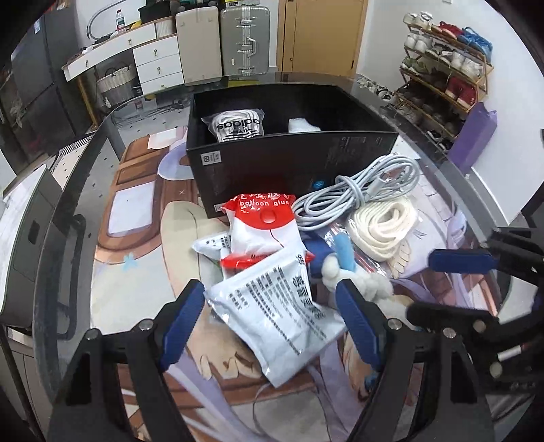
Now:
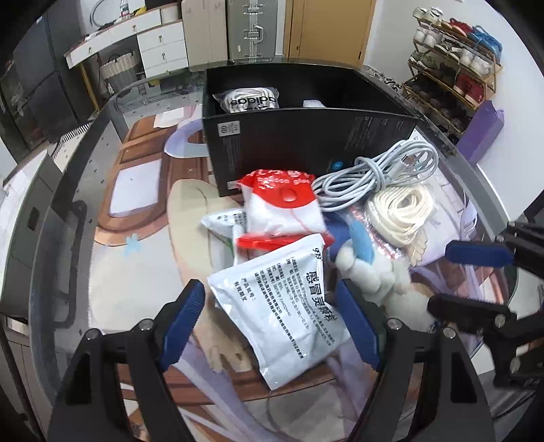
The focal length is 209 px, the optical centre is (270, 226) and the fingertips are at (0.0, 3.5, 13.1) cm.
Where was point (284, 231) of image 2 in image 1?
[263, 251]
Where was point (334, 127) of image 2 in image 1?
[314, 149]
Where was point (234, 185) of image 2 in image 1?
[220, 208]
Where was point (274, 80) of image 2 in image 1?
[260, 101]
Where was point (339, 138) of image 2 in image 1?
[319, 158]
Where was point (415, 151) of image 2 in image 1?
[395, 166]
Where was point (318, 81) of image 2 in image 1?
[305, 99]
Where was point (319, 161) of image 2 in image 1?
[302, 180]
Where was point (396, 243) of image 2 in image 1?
[376, 258]
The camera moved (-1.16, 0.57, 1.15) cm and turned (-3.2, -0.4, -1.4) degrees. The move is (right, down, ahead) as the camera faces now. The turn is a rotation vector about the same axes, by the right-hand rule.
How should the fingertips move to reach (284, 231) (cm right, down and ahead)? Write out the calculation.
Same point in image 1: (263, 251)
Lens distortion: small
Corrected for the turn = (263, 251) rotated by (3.2, 0.4, 1.4) degrees = (264, 239)
Disparity in x = 264 - 284 = -20 px
Pixels from centre = 264 - 270 = -6 px
Depth = (focal length × move right - pixels from centre × move ahead) / disparity = (209 × (-1.16) - (-6) × 1.15) / (-20) = (-242.44 - (-6.9)) / (-20) = -235.54 / (-20) = 11.8 cm
Right of the camera = (x - centre x) × depth / focal length = (284 - 270) × 11.8 / 209 = 0.8 cm
Down from the camera = (y - centre y) × depth / focal length = (231 - 226) × 11.8 / 209 = 0.3 cm
From the fingertips = (right, down, depth) - fingertips = (0.8, 0.3, 11.8) - (0.0, 3.5, 13.1) = (0.8, -3.2, -1.3) cm
Between the fingers? no
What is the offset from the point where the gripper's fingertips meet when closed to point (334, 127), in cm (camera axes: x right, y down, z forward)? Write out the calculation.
Same point in image 1: (314, 149)
Lens distortion: too large to triangulate
Depth ≈ 12.7 cm
Right of the camera ≈ 4.4 cm
Down from the camera ≈ -6.8 cm
From the fingertips = (right, down, depth) - fingertips = (4.4, -6.8, 12.7) - (0.0, 3.5, 13.1) = (4.4, -10.3, -0.4) cm
Between the fingers? no
